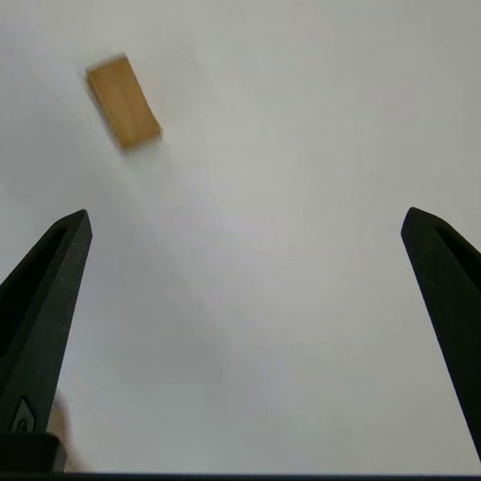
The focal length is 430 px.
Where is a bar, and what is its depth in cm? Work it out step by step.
Location: (122, 101)
Opposite edges: (101, 61), (142, 146)
Apparent size = sqrt((142 - 101)**2 + (146 - 61)**2) = 94 px
True size ~ 6.6 cm
Depth = focal length * true size / apparent size = 430 * 6.6 / 94 = 30.2 cm
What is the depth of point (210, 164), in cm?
38.3
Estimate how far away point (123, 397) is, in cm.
39.9
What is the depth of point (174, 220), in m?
0.385
